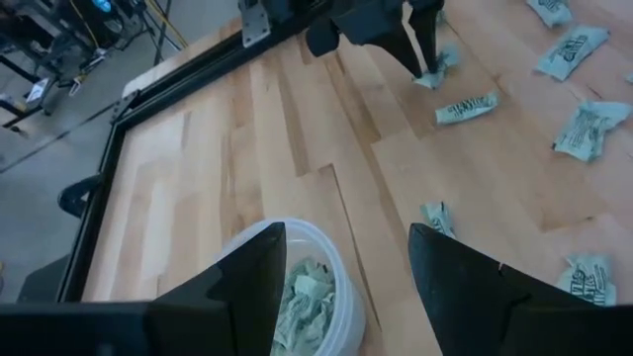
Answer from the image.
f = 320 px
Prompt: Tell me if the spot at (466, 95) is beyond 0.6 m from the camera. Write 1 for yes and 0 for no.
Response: 0

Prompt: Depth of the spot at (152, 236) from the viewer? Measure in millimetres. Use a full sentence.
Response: Measured from the camera, the spot at (152, 236) is 401 mm away.

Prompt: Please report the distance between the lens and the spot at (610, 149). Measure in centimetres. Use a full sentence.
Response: The spot at (610, 149) appears at a camera distance of 23.2 cm.

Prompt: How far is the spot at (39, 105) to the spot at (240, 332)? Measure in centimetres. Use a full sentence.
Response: The direct distance between the spot at (39, 105) and the spot at (240, 332) works out to 456.2 cm.

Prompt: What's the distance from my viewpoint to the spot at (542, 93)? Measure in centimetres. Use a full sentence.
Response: The z-distance from the camera to the spot at (542, 93) is 27.7 cm.

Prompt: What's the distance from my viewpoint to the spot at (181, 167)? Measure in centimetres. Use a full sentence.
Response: From the viewpoint of this photo, the spot at (181, 167) is 45.2 cm away.

